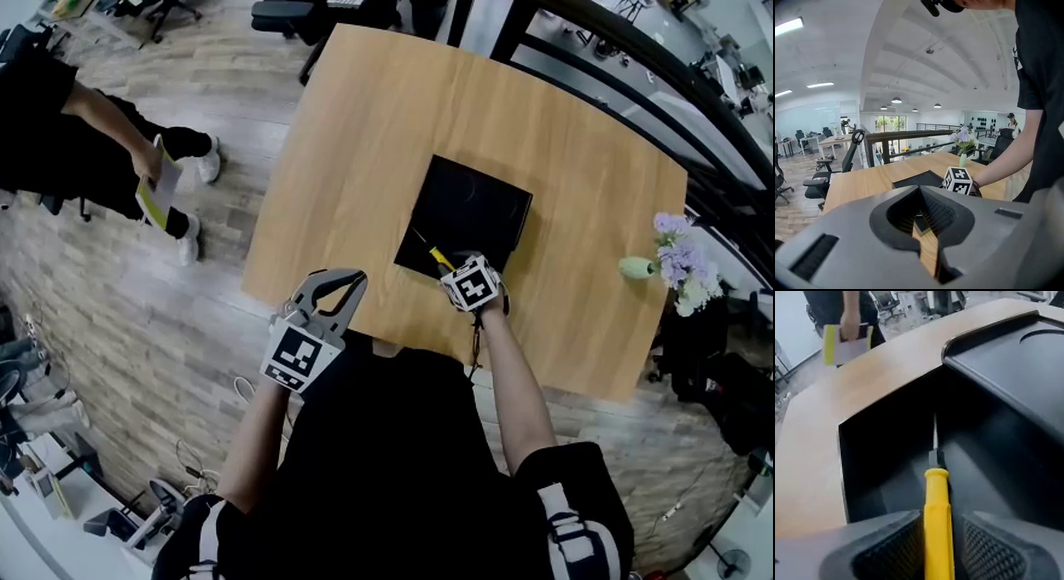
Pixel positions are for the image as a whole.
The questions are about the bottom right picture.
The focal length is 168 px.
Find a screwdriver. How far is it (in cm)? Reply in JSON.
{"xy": [937, 549], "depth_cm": 9.7}
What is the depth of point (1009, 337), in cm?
15.0
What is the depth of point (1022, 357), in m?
0.125
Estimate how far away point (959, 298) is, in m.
1.841
